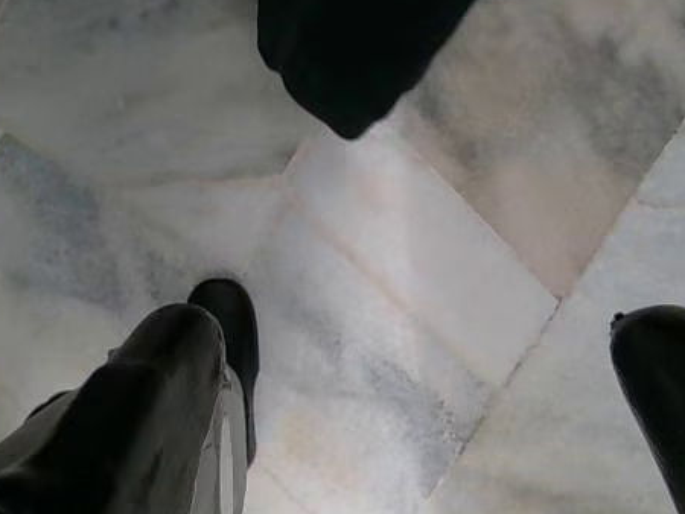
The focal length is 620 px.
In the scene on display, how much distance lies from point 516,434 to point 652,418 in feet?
1.964

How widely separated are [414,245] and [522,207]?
0.120m

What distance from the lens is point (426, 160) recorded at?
62.8 cm

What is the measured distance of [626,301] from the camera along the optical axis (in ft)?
2.173

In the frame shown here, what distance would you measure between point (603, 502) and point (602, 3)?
20.80 inches

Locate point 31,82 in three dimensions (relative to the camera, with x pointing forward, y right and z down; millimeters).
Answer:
(584, -299, -167)

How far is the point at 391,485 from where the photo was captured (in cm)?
63.4

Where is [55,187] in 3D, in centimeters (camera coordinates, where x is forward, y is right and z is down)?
(58.8, -27.8, -6.7)

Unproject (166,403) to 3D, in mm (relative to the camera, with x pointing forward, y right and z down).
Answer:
(72, -21, 18)

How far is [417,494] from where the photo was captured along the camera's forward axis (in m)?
0.638

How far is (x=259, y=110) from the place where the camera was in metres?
0.607

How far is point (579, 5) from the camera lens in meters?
0.646

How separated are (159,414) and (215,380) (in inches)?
1.12

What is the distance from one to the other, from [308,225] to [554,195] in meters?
0.258

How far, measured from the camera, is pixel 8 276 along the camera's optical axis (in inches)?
23.00

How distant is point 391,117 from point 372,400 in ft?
0.943

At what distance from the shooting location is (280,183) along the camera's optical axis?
61.1 centimetres

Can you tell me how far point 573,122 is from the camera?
2.123 feet
